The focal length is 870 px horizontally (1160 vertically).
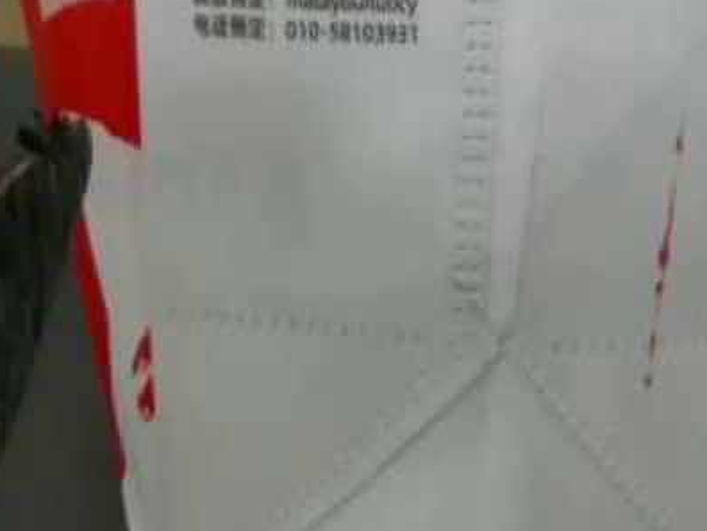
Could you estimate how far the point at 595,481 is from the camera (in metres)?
0.256

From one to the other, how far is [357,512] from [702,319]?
4.20 inches

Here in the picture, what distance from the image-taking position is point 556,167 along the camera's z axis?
0.223 m

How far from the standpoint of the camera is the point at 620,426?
250 millimetres

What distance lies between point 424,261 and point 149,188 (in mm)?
75

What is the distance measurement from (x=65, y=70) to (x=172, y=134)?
40 millimetres

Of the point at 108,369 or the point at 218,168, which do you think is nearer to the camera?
the point at 218,168

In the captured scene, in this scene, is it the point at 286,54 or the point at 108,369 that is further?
the point at 108,369

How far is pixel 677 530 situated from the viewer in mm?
267

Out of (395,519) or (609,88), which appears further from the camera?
(395,519)

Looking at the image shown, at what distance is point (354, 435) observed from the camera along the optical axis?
25.2 centimetres

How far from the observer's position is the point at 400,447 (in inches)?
9.95

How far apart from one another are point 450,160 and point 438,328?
0.120ft

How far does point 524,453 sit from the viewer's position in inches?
9.91

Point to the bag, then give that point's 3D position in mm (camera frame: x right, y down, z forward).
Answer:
[520,45], at (42, -41, 214)

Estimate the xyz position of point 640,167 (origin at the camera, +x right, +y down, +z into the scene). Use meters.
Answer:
(0.075, -0.019, 0.223)

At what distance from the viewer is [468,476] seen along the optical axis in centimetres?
25.5

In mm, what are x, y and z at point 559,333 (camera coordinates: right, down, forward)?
(57, 14, 239)
